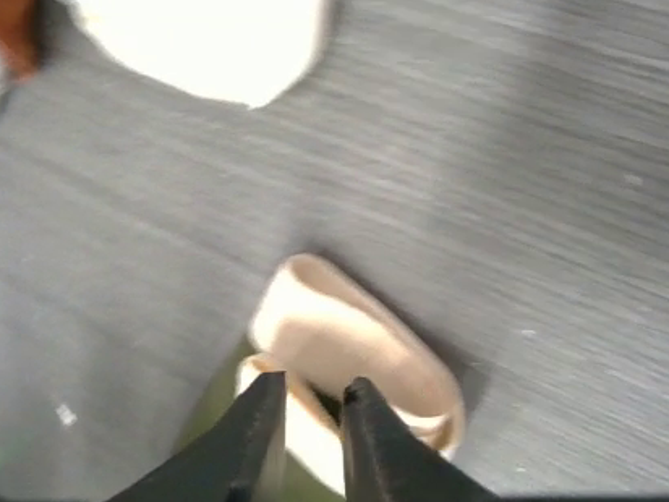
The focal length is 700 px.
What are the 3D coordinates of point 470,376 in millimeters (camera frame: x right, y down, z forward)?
(43, 40, 222)

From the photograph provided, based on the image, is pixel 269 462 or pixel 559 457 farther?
pixel 559 457

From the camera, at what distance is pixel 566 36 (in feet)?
0.586

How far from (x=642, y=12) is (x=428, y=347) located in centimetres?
11.2

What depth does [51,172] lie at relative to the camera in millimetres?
288

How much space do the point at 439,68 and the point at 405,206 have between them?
0.135 feet

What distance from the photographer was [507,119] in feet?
0.630

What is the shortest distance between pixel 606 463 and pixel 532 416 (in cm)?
2.5

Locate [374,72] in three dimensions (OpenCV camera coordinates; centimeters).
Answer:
(1.2, -5.1, 20.6)

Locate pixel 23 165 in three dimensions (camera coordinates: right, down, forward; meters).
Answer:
(-0.131, -0.035, 0.295)

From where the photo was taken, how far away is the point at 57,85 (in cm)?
27.0

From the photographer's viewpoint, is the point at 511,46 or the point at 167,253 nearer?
the point at 511,46

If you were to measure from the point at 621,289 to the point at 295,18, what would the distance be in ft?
0.381

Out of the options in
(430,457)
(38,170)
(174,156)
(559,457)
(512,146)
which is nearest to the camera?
(430,457)

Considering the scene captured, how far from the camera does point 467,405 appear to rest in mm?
225

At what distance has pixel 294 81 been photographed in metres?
0.220

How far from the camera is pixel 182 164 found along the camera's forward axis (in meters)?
0.252

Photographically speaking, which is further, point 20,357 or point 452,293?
point 20,357

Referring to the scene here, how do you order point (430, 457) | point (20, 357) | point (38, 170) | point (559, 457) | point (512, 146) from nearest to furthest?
point (430, 457) < point (512, 146) < point (559, 457) < point (38, 170) < point (20, 357)

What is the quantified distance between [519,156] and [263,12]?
82 millimetres

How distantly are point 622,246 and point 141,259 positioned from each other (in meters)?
0.178

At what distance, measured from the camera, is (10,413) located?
366 mm

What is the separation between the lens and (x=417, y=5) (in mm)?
194
